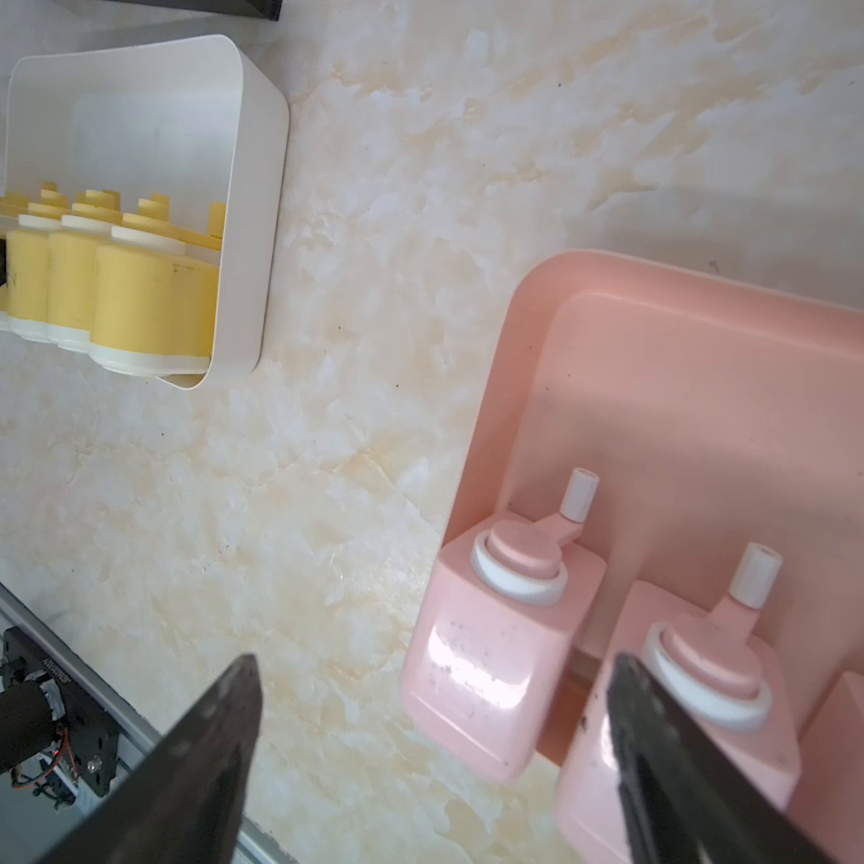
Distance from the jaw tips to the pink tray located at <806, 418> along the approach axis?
99 mm
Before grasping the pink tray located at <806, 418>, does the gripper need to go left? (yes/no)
no
